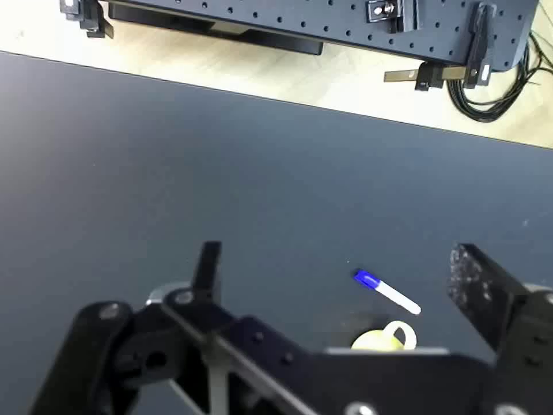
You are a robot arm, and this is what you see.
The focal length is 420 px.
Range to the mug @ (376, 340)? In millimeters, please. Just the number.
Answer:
684
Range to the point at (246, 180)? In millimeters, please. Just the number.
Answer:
564
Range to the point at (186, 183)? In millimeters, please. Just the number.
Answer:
544
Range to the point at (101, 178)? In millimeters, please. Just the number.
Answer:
516
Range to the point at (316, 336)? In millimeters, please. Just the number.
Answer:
667
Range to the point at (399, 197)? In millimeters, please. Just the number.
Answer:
629
